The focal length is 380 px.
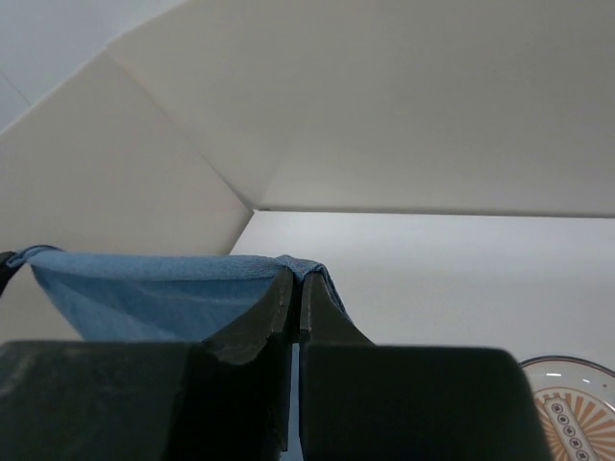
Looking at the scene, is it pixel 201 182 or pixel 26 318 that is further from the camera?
pixel 201 182

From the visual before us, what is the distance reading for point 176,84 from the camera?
792 mm

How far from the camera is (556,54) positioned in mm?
458

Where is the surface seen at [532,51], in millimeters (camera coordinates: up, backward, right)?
(220, -465, 270)

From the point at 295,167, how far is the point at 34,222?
52.9 cm

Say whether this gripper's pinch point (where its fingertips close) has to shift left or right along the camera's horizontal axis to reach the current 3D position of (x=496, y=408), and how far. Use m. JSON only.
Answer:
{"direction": "right", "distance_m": 0.020}

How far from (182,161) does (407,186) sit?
1.848 ft

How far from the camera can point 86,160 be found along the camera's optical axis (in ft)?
2.54

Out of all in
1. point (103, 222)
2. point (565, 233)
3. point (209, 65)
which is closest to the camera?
point (565, 233)

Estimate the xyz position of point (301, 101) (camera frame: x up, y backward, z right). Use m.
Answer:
(0.232, -0.693, -0.027)

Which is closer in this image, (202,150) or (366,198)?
(366,198)

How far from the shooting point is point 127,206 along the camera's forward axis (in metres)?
0.84

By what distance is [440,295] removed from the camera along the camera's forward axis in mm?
676

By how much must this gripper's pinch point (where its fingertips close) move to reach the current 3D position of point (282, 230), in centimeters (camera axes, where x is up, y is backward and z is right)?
(1.0, -85.2, -8.4)

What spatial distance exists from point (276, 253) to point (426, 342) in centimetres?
44.6

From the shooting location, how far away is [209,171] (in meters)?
1.02

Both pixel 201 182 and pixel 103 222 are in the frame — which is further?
pixel 201 182

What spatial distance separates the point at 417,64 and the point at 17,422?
23.41 inches

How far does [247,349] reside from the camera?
0.07 metres

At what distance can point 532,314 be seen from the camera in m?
0.59

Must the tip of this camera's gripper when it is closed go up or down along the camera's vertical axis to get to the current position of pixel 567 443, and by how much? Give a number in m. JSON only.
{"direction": "down", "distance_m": 0.254}

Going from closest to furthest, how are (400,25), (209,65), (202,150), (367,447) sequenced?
(367,447) < (400,25) < (209,65) < (202,150)

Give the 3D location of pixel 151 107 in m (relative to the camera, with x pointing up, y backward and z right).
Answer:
(0.283, -0.880, -0.387)

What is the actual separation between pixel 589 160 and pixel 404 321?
1.271ft

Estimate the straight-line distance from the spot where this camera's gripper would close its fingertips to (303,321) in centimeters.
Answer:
5.8

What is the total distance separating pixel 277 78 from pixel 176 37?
20.2 cm

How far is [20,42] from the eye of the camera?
899mm
